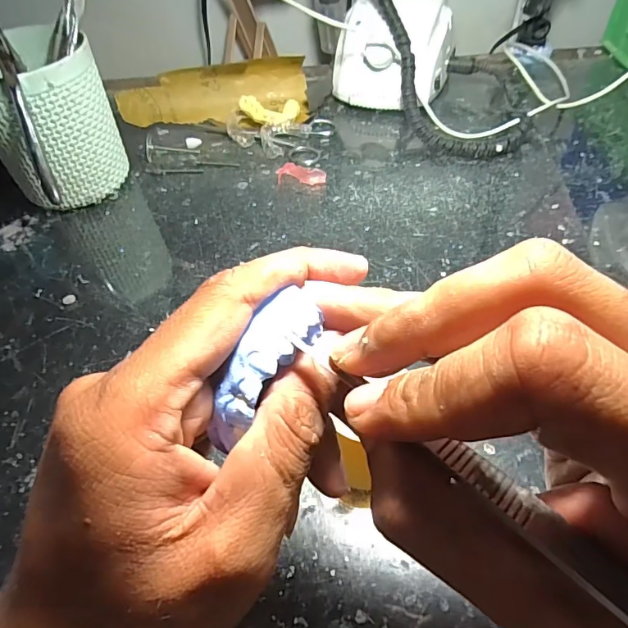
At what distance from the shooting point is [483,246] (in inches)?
13.44

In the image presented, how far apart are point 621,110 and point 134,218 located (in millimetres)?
456

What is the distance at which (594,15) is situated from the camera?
0.527 metres

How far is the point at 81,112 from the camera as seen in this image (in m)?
0.344

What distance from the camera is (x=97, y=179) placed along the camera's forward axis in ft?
1.245

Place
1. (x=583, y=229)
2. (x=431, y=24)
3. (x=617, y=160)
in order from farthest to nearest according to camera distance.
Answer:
(x=431, y=24)
(x=617, y=160)
(x=583, y=229)

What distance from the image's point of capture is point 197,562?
0.378 feet

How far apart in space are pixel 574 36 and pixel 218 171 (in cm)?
45.3

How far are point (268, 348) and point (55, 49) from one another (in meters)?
0.363

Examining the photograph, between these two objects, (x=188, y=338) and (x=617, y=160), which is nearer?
(x=188, y=338)

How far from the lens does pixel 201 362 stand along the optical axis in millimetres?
121

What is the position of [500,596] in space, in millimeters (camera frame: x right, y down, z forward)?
(40, 61, 102)

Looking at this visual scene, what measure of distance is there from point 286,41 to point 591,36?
349 millimetres

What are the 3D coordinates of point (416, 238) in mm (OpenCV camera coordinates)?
(76, -57, 351)

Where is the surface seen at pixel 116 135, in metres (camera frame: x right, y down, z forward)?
(-0.165, -0.149, 0.392)

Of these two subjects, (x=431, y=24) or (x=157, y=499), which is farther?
(x=431, y=24)

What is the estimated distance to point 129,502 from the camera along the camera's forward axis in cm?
10.8

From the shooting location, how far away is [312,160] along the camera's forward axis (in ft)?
1.384

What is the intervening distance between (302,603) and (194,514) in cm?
11.5

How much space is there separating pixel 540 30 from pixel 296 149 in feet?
1.024

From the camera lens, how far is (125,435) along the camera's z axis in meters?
0.109

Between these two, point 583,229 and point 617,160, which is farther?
point 617,160

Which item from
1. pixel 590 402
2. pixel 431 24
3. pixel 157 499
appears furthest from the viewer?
pixel 431 24
